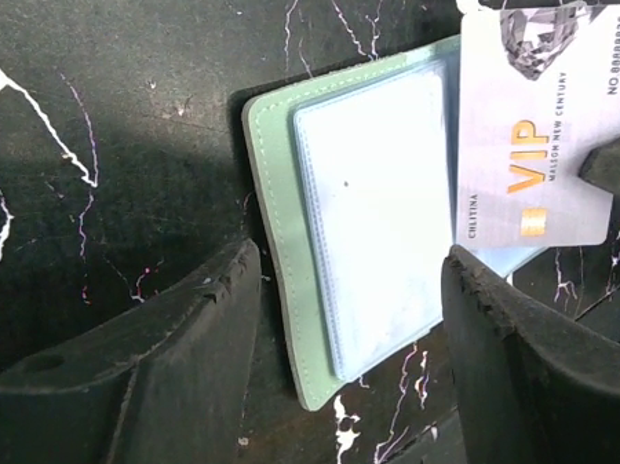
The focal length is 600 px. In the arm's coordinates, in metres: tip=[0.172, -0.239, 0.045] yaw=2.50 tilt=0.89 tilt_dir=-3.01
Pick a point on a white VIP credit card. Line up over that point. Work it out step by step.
White VIP credit card: pixel (544, 128)
Where the gripper would land: (288, 225)
Error right in the image ≈ 0.081 m
Error up in the image ≈ 0.020 m
Image right, in the arm's axes = (cos(yaw), sin(yaw)) = (cos(2.50), sin(2.50)) = (-0.801, 0.598)
Image up, in the arm's axes = (-sin(yaw), cos(yaw)) = (-0.598, -0.801)
Move = error right × image right + error up × image up = 0.081 × (-0.801, 0.598) + 0.020 × (-0.598, -0.801) = (-0.077, 0.032) m
Goal = tip + move = (0.172, -0.239) + (-0.077, 0.032) = (0.095, -0.207) m
Distance to move = √((-0.077)² + 0.032²) = 0.083 m
Lined up before moving (within 0.02 m)? 0.083 ≥ 0.02, so no
